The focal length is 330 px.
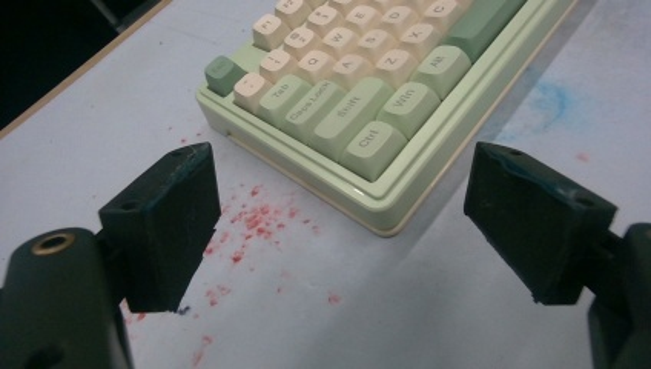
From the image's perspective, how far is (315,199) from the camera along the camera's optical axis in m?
0.158

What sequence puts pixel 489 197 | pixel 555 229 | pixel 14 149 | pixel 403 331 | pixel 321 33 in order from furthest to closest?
1. pixel 14 149
2. pixel 321 33
3. pixel 403 331
4. pixel 489 197
5. pixel 555 229

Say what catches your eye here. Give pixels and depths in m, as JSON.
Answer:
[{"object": "table", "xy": [254, 223], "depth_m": 0.163}]

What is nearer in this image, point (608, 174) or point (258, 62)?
point (608, 174)

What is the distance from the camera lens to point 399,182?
0.125 m

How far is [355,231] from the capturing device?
0.142 meters

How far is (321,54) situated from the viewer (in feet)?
0.545

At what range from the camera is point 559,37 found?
6.30 inches

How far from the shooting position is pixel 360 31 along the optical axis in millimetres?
171

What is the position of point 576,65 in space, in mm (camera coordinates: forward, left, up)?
(148, -112, 54)

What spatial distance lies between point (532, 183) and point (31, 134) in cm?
40.9

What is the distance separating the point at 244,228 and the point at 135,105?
0.184 metres

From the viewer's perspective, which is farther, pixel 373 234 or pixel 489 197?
pixel 373 234

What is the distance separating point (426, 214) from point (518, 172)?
0.055m

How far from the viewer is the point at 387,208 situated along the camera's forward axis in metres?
0.122

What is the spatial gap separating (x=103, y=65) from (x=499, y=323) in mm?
416

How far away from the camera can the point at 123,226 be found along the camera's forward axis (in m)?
0.069

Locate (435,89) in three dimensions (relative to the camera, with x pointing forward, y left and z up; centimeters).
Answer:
(13.7, -4.5, 3.9)
